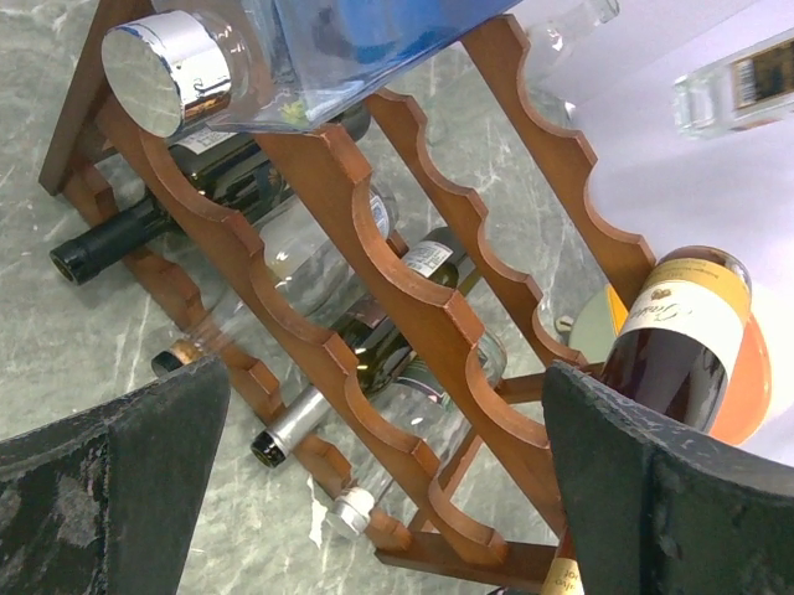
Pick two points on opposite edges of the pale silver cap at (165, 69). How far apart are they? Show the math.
Actual size ≈ 3.7 cm
Opposite edges: (115, 96), (216, 43)
Size in pixels = √((216 - 115)² + (96 - 43)²) = 114 px
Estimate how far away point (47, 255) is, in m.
0.381
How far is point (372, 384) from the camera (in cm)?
46.7
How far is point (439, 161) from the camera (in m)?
0.695
